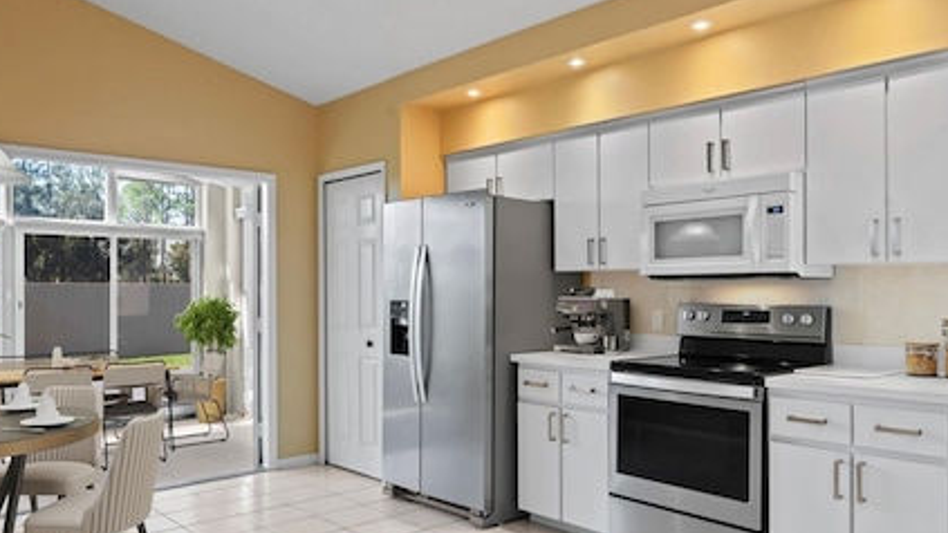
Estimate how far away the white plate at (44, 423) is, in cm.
320.9
